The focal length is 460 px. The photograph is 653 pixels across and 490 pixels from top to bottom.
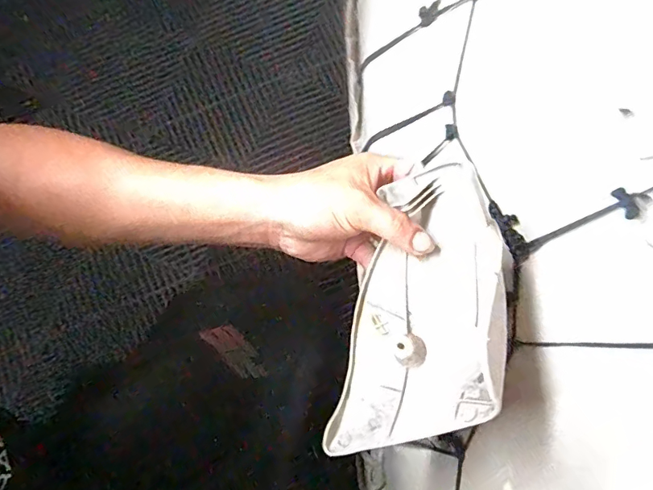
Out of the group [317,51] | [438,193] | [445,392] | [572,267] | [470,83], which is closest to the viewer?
[445,392]

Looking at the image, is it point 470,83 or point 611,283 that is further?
point 470,83

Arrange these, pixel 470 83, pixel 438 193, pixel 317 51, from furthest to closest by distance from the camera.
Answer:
pixel 317 51 > pixel 470 83 > pixel 438 193

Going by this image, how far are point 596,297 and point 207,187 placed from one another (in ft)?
0.992

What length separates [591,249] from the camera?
34.5 centimetres

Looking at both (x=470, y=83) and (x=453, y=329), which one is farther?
(x=470, y=83)

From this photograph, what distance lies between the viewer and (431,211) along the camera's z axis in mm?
325

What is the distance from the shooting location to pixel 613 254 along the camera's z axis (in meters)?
0.334

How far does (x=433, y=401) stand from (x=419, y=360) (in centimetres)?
3.0

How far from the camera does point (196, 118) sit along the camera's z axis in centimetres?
87.5

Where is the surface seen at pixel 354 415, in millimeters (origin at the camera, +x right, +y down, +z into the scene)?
(19, 117, 314)

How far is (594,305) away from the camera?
0.337 metres

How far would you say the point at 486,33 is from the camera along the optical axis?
430mm

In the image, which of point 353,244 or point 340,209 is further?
point 353,244

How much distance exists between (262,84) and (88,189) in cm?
59.4

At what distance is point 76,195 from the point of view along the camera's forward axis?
0.331 m

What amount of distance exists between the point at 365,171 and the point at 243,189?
0.088 meters

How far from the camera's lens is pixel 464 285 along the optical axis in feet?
1.037

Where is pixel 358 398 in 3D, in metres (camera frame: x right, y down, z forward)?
(0.023, 0.107, 0.319)

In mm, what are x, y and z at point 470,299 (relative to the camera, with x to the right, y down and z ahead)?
(100, 38, 312)

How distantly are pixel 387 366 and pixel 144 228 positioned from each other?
0.200 m

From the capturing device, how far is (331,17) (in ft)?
2.654
